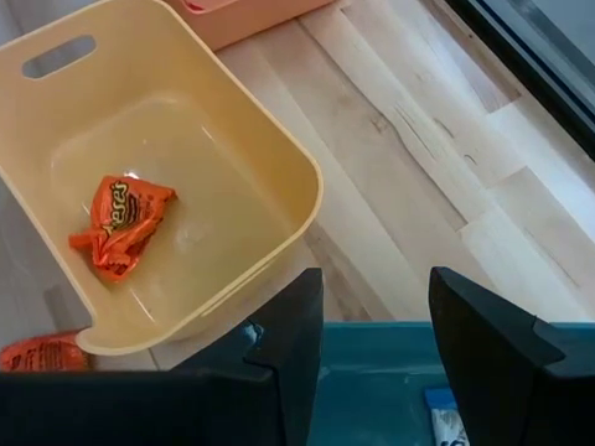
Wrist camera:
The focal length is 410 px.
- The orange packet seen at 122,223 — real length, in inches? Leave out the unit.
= 2.5
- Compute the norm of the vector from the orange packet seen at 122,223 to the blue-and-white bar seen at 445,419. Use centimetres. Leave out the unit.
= 23.7
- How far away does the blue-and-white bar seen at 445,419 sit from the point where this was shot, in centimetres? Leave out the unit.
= 24.1
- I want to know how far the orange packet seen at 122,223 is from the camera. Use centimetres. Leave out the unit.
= 26.0
